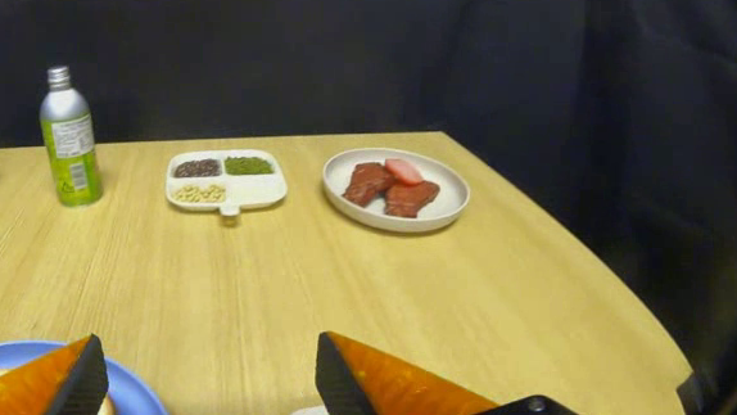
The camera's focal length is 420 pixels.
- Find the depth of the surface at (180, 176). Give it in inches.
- Around 21.2 in.
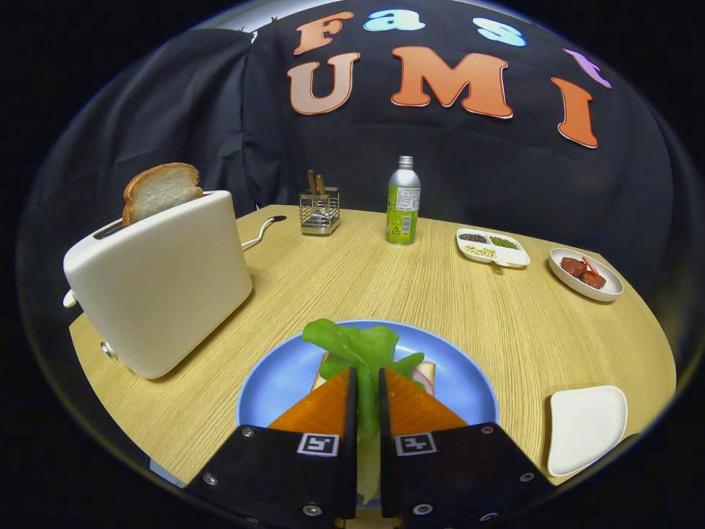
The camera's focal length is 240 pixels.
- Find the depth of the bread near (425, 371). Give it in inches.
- Around 7.2 in.
